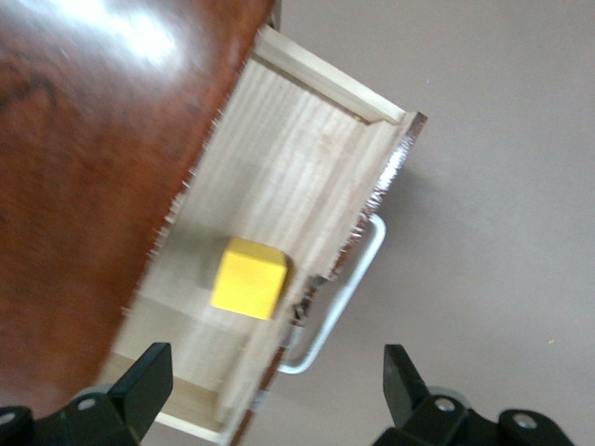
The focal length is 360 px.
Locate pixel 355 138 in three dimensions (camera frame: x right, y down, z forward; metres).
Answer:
(0.049, -0.078, 0.319)

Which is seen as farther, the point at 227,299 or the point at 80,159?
the point at 227,299

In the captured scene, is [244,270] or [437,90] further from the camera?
[437,90]

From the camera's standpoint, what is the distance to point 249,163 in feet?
1.04

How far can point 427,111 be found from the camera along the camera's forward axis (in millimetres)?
446

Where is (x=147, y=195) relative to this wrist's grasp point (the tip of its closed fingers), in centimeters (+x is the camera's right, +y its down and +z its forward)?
(-8.8, -8.2, 6.6)

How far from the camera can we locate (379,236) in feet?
1.01

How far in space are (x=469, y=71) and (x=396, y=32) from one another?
103 mm

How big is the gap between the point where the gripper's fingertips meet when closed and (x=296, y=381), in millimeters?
367

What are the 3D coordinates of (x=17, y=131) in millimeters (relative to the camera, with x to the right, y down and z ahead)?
(-172, -58, 217)

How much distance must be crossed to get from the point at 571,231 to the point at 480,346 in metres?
0.20

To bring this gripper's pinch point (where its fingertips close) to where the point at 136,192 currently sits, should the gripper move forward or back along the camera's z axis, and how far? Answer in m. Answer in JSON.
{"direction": "forward", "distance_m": 0.065}

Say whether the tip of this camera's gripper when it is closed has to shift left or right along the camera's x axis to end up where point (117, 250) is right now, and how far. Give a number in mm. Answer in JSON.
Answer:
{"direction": "left", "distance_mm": 110}

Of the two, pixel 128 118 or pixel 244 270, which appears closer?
pixel 128 118

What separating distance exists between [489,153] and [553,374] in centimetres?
34.5

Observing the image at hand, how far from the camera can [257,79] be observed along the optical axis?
302mm

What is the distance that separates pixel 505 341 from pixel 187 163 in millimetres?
505

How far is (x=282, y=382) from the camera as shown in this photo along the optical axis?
0.50 m

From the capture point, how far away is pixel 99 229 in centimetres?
23.2

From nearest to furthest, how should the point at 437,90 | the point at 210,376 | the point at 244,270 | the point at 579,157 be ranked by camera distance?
the point at 244,270
the point at 210,376
the point at 437,90
the point at 579,157

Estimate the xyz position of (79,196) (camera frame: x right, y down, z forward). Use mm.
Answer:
(-140, -19, 227)

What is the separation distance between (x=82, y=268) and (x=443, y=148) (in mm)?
413

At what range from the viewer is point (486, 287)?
49.4cm

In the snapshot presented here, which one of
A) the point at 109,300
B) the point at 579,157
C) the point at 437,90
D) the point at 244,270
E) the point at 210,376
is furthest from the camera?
the point at 579,157

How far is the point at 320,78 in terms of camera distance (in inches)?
10.76

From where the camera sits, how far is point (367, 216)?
26.5 cm

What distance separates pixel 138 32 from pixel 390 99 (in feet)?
1.02
